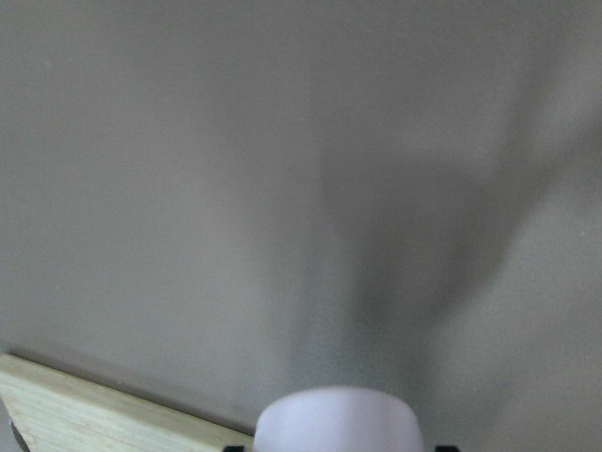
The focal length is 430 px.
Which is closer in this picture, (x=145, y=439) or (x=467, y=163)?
(x=467, y=163)

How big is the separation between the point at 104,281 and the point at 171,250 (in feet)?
0.207

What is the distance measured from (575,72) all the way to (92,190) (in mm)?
227

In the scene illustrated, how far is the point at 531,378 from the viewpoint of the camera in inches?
8.32

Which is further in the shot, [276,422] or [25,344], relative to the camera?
[25,344]

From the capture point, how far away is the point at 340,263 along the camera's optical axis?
211mm

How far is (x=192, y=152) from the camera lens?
0.205 meters

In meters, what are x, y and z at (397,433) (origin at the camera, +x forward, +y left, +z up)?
(0.150, -0.033, -0.072)

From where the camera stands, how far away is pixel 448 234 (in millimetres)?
187

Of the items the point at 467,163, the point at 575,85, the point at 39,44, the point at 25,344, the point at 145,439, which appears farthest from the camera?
the point at 25,344

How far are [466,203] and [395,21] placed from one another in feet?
0.249

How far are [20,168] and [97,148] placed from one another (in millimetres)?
60

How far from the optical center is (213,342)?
0.887 feet

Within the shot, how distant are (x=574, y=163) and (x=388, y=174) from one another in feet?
0.221

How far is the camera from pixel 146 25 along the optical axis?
0.181 m

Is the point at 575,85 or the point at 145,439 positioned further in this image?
the point at 145,439

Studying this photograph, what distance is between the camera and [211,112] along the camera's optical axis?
19.2 cm

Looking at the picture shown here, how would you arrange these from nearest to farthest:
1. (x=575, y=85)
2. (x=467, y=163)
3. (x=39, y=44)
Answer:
(x=575, y=85) < (x=467, y=163) < (x=39, y=44)

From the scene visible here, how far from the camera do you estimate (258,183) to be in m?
0.203

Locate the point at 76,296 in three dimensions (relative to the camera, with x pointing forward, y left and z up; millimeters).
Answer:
(289, 150, -48)

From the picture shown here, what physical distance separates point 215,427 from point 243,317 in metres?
0.110

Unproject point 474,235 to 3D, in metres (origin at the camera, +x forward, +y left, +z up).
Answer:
(0.184, -0.073, -0.005)

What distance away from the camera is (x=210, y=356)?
27.8 centimetres
